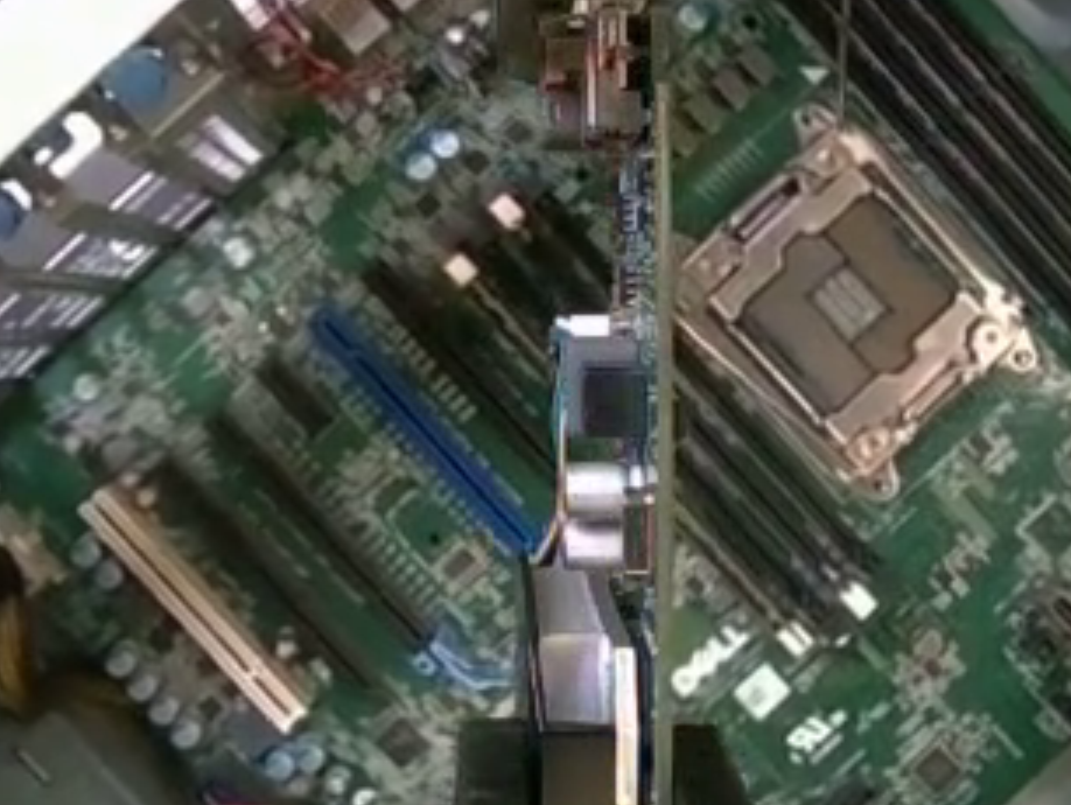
### What would you say the width of the processor socket is, in inches? Answer in JSON.
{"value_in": 2.8}

### From the motherboard at pixel (995,432), how far is the processor socket at pixel (838,299), in inches? Answer in JSON.
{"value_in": 2.4}

### Could you estimate how far the processor socket is from the camera, in inches? Answer in JSON.
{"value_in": 15.8}

